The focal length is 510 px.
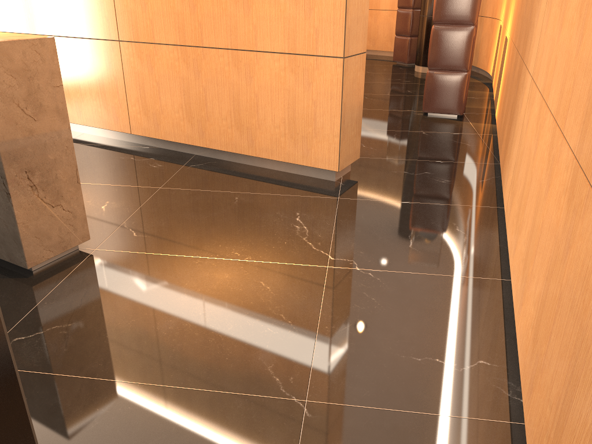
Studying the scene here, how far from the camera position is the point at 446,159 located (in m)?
4.53

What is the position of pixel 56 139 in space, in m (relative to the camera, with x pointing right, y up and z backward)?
(-1.22, 0.42, -2.61)

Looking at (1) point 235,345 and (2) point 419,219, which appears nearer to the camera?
(1) point 235,345

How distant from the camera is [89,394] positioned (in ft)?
6.23

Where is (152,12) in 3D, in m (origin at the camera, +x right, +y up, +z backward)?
(-1.18, 1.71, -4.19)

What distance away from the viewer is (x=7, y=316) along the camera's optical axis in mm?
2339

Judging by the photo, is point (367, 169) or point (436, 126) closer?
point (367, 169)

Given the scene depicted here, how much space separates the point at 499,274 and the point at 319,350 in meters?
1.17

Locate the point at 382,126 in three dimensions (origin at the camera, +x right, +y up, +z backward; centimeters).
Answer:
(94, 103, -557)

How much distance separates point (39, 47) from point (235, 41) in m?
1.75

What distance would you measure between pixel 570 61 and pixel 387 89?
5.97m

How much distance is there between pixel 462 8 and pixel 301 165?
114 inches

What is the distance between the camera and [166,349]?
7.01 ft

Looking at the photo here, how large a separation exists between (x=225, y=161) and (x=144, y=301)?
2166 millimetres

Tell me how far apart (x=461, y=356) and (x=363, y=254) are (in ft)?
3.04

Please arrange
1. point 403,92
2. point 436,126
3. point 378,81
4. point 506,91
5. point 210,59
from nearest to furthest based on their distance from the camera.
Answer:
1. point 210,59
2. point 506,91
3. point 436,126
4. point 403,92
5. point 378,81

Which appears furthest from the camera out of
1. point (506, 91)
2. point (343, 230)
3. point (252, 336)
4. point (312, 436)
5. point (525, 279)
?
point (506, 91)

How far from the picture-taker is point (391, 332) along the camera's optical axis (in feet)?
7.39

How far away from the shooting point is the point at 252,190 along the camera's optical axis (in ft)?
12.5

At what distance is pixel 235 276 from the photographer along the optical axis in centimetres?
268

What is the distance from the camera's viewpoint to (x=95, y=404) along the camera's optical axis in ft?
6.07

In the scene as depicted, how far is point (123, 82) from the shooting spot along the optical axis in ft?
15.2

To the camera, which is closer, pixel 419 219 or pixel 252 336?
pixel 252 336
